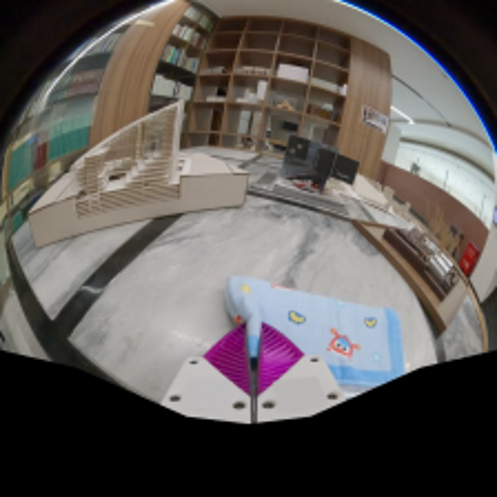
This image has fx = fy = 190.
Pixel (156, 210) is 0.016 meters above the tabletop.
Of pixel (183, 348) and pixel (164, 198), pixel (183, 348) is lower.
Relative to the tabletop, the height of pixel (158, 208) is 0.020 meters.
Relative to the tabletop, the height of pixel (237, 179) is 0.073 meters.
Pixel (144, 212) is 0.017 meters above the tabletop.
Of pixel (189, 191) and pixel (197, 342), pixel (189, 191) is higher.
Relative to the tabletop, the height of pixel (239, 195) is 0.034 meters.
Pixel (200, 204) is 0.017 meters above the tabletop.
